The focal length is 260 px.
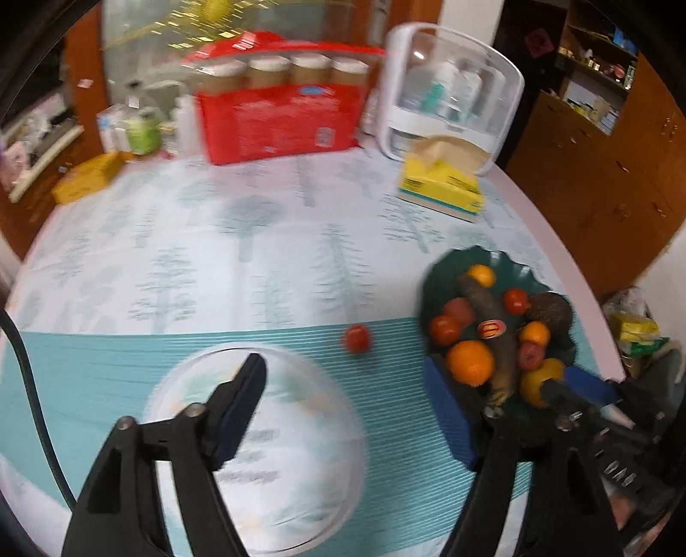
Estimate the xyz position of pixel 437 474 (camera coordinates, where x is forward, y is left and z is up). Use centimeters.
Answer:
(18.0, -8.4, -16.3)

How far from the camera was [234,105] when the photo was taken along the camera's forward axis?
301 mm

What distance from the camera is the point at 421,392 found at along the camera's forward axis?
22.5cm

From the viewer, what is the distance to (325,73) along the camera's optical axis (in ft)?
1.020

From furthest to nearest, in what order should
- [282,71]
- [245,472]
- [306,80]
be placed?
[306,80], [282,71], [245,472]

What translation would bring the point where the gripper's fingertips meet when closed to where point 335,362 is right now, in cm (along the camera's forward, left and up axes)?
(10.3, 0.6, -3.1)

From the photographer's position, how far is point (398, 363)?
239 mm

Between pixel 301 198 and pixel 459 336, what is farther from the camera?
pixel 301 198

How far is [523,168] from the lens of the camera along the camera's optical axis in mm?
1511

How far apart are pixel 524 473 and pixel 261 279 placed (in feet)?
1.178

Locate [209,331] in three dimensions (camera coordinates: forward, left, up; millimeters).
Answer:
(233, 130, -40)

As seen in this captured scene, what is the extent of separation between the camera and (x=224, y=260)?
282mm

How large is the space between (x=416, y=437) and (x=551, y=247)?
0.446 meters

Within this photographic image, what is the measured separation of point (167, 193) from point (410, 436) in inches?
18.69

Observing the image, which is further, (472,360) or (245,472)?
(472,360)

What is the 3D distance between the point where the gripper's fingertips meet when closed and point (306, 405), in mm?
105

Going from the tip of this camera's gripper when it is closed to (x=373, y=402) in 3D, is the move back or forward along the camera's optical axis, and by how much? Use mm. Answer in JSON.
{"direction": "forward", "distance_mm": 85}

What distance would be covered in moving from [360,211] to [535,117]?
2.042 metres

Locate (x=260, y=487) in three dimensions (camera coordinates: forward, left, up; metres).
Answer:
(0.162, 0.066, -0.159)

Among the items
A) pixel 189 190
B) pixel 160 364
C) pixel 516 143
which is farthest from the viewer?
pixel 516 143

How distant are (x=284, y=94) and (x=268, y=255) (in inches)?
10.24

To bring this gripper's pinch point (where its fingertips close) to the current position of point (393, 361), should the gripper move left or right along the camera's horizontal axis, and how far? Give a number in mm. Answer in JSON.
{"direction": "right", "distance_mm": 49}

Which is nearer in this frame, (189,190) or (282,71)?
(282,71)

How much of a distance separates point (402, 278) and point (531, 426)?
0.793 ft

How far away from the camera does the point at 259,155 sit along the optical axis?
1.324 ft

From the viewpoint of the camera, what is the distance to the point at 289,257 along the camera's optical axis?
0.295 meters

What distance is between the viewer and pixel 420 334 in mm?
259
